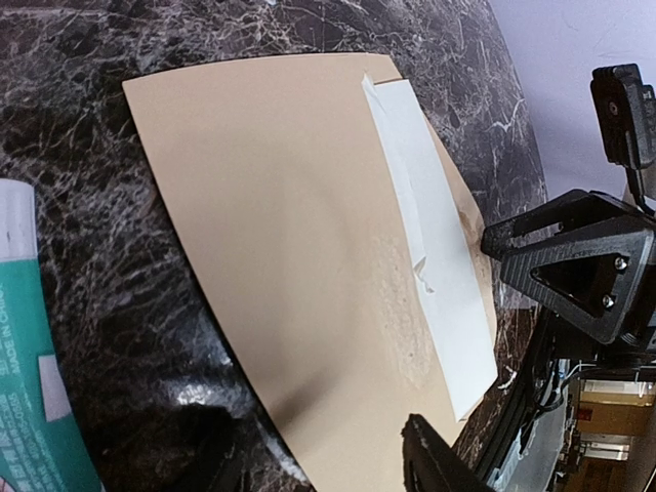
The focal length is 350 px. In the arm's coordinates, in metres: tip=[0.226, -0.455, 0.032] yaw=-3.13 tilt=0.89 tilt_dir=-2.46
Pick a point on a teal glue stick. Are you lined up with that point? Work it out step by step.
Teal glue stick: at (27, 391)
Where the gripper would land, going straight down: (289, 417)
Error right in the image ≈ -0.074 m
Error up in the image ≈ 0.026 m
Image right, in the arm's axes = (cos(yaw), sin(yaw)) = (cos(-3.13), sin(-3.13)) = (-1.000, -0.012)
Image up, in the arm's axes = (-sin(yaw), cos(yaw)) = (0.012, -1.000)
Move = error right × image right + error up × image up = -0.074 × (-1.000, -0.012) + 0.026 × (0.012, -1.000) = (0.074, -0.025) m
Goal = tip + move = (0.226, -0.455) + (0.074, -0.025) = (0.300, -0.480) m
Distance to move = √(0.074² + (-0.025)²) = 0.078 m
Lined up (within 0.02 m)? 0.078 ≥ 0.02, so no
